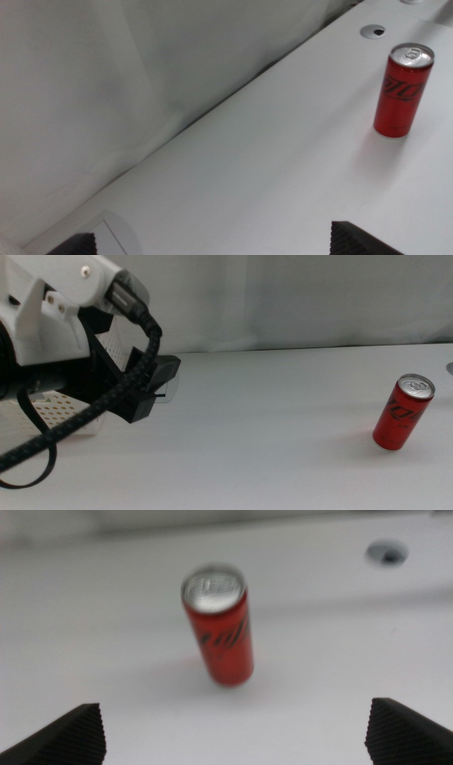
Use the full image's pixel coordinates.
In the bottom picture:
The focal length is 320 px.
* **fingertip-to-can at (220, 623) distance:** 14 centimetres
